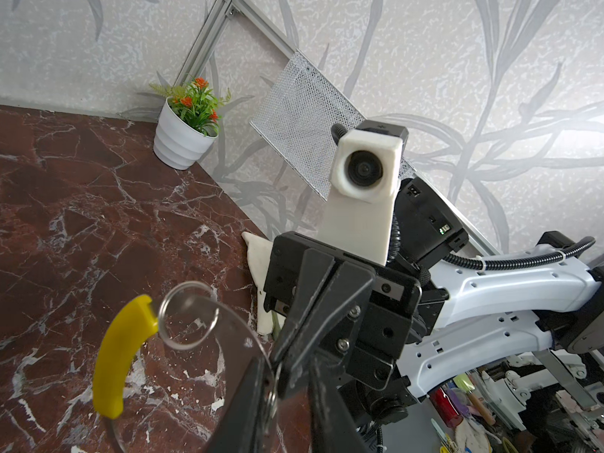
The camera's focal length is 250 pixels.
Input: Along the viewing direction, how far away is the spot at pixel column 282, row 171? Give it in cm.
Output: Approximately 72.0 cm.
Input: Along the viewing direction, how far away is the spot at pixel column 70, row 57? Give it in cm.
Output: Approximately 45.4 cm.
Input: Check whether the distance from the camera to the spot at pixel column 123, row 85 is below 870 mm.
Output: Yes.
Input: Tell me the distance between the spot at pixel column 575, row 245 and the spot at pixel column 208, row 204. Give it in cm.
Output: Approximately 63.5 cm.
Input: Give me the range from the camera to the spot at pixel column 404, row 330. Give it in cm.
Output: Approximately 16.5 cm.
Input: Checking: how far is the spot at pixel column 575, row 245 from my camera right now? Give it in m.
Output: Approximately 0.338 m.
